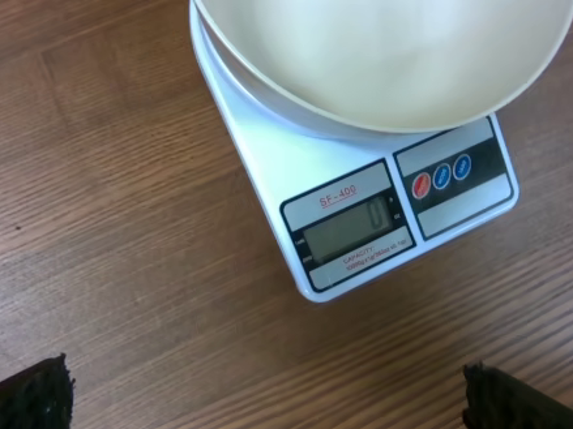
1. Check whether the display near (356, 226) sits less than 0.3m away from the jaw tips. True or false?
True
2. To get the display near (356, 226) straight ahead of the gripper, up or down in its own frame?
Down
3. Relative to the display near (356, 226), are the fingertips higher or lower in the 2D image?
Lower
